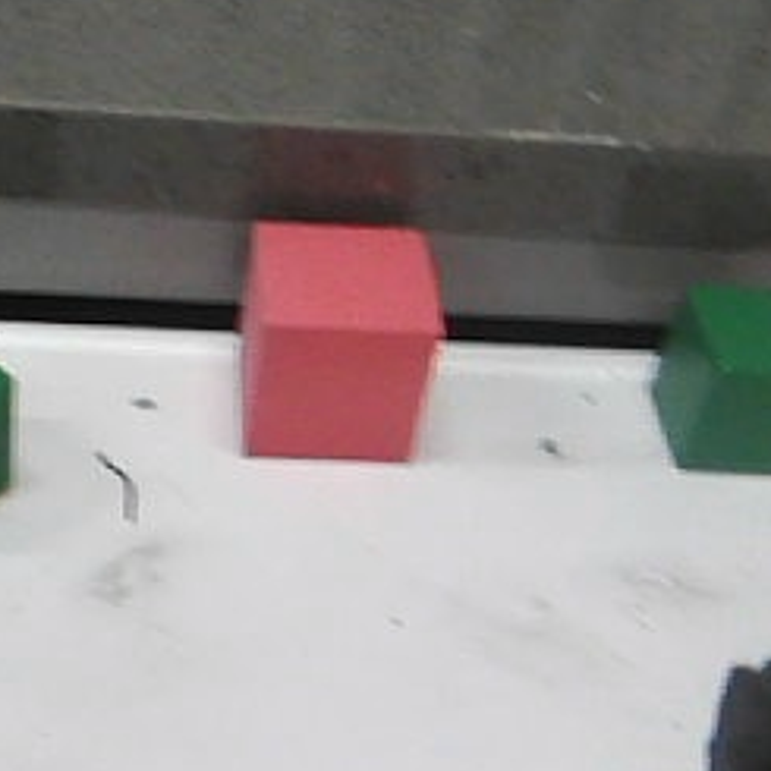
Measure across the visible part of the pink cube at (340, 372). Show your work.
Real size ≈ 7.9 cm
Edge pixels: (336, 458), (347, 229)
Size in pixels = √((347 − 336)² + (458 − 229)²) = 229 px
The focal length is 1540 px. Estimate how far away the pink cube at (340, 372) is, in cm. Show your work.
Depth = focal length × real size / size in pixels = 1540 × 7.9 / 229 = 53.1 cm
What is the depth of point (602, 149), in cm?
53.3
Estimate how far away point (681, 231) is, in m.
0.556
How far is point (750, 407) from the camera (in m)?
0.521
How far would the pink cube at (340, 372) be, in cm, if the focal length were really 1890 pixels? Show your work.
Depth = focal length × real size / size in pixels = 1890 × 7.9 / 229 = 65.2 cm
